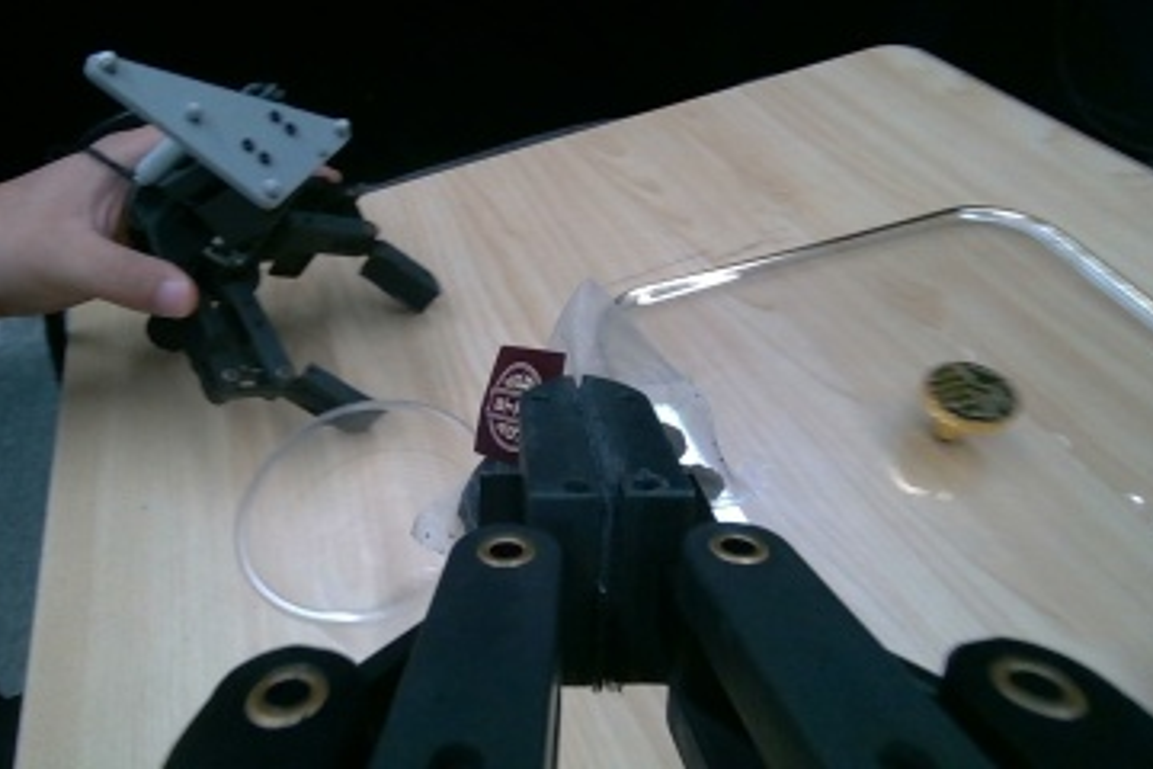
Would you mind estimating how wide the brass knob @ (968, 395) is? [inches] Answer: Around 1.3 in
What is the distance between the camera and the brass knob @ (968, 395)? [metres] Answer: Around 0.265 m
